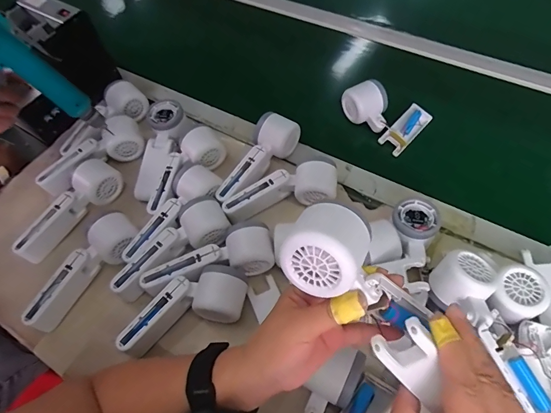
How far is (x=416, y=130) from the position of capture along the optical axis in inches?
23.21

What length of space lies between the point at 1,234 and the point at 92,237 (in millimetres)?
155

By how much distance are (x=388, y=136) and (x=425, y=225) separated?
0.180 m

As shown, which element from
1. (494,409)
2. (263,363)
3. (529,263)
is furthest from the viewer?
(529,263)

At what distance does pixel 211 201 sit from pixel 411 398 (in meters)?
0.324

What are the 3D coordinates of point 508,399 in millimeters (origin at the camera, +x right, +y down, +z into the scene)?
(148, 123, 236)

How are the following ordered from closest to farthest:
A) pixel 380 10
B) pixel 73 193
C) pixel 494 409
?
1. pixel 494 409
2. pixel 73 193
3. pixel 380 10

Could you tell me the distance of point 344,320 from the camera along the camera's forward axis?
0.276 meters

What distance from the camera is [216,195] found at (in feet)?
1.688

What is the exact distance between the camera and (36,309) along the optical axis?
431 mm

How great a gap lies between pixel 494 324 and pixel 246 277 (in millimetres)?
280

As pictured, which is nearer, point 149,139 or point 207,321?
point 207,321

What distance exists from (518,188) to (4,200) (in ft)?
2.599

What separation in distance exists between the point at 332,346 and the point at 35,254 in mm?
413

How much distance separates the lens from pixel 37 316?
43.1cm

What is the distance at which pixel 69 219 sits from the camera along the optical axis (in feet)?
1.701

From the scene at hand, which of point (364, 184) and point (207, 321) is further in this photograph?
point (364, 184)

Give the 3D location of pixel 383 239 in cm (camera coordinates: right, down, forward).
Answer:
(13.0, 3.9, 44.7)

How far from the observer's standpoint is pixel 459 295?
1.294 feet

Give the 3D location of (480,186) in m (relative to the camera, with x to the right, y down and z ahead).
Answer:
(0.342, -0.033, 0.618)

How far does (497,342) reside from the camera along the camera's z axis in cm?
36.1

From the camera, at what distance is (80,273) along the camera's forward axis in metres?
0.465

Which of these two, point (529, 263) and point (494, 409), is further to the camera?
point (529, 263)
